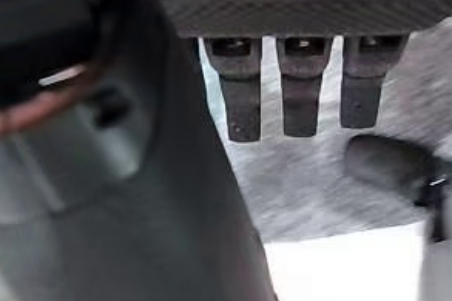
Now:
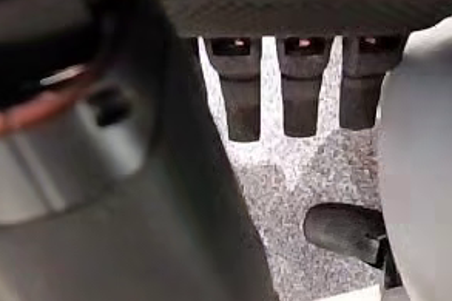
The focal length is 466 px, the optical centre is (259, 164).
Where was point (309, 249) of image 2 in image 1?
[338, 180]
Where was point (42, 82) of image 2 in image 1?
on the gripper
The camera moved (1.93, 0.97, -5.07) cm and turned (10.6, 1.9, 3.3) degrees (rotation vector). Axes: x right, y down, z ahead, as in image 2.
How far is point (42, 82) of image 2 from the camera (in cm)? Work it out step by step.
In image 1: it moves with the camera, so can't triangulate
Depth by eye ~ 5.3 cm
